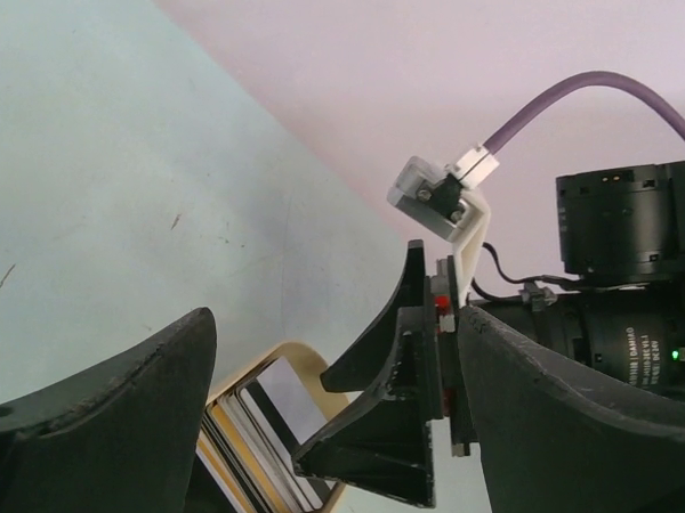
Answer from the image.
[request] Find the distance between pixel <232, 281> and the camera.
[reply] Close to 0.39 m.
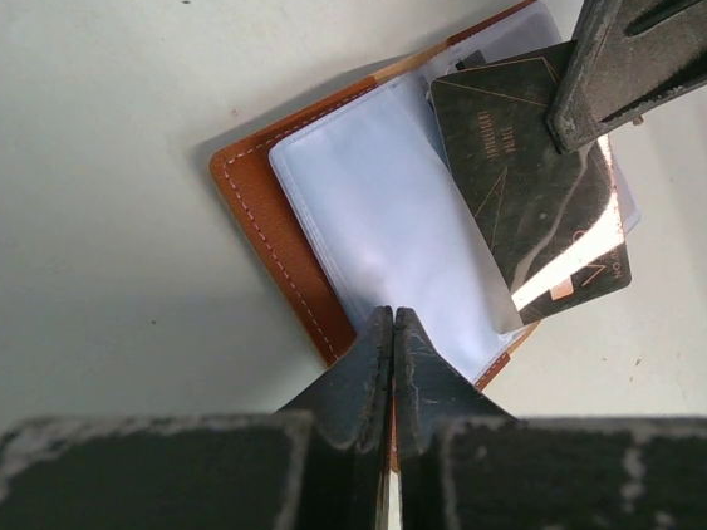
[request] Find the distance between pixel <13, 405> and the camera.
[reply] Close to 0.11 m.
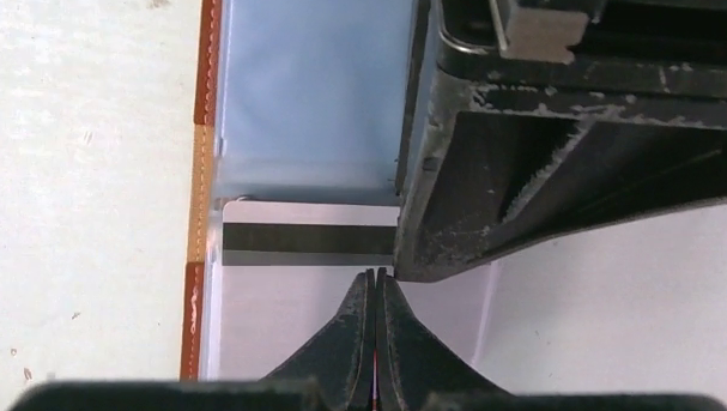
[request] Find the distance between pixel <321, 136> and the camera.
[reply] Close to 0.15 m.
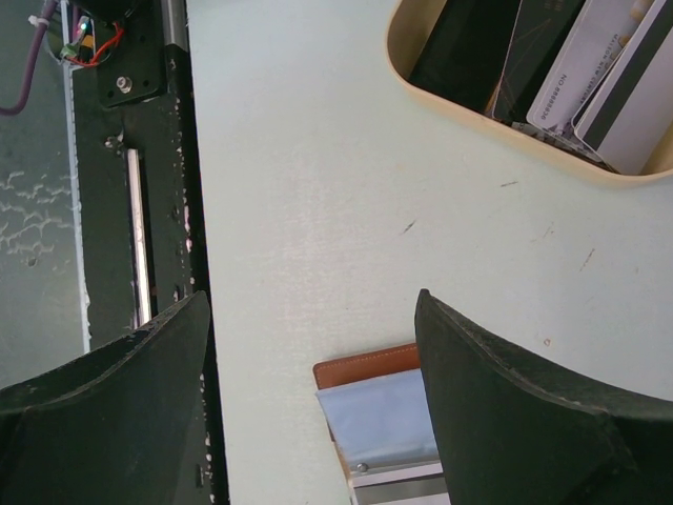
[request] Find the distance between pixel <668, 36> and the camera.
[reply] Close to 0.24 m.
